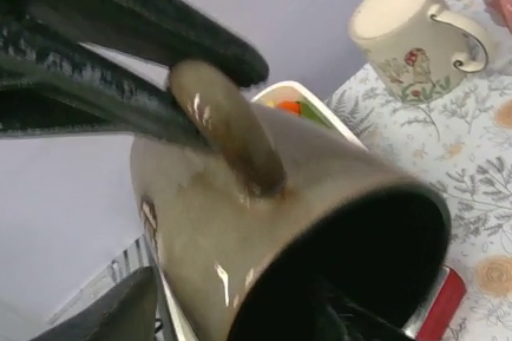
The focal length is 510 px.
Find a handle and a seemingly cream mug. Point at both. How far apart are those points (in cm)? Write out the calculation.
Handle: at (209, 98), depth ≈ 9.3 cm
Seemingly cream mug: at (407, 31), depth ≈ 53.6 cm
Difference in the image plane ≈ 25.9 cm
Depth difference = 53.6 − 9.3 = 44.3 cm
Straight-line distance = √(difference in the image plane² + depth difference²) = √(25.9² + 44.3²) = 51.3 cm
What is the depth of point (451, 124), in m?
0.56
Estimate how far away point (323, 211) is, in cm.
9.9
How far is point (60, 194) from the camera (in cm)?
78.8
